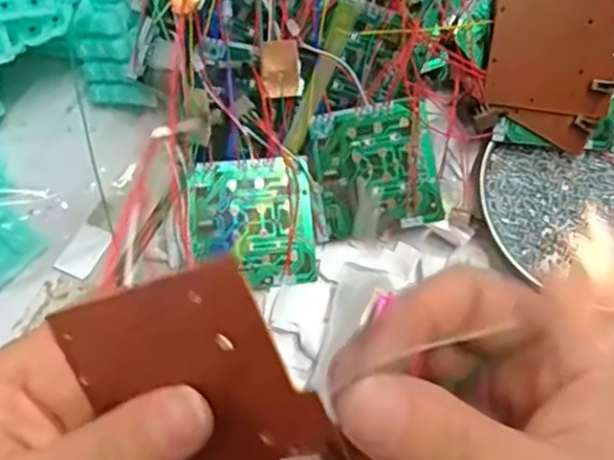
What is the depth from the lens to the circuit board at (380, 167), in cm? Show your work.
Opposite edges: (378, 102), (402, 228)
Real size across the view ≈ 7.3 cm
Size in the image = √((402 − 378)² + (228 − 102)²) = 128 px
Focal length ≈ 640 px
Depth = focal length × real size ÷ size in the image = 640 × 7.3 ÷ 128 = 36.5 cm
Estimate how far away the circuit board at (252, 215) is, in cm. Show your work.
Opposite edges: (255, 158), (256, 290)
Real size across the view ≈ 7.5 cm
Size in the image = √((256 − 255)² + (290 − 158)²) = 132 px
Depth = focal length × real size ÷ size in the image = 640 × 7.5 ÷ 132 = 36.4 cm
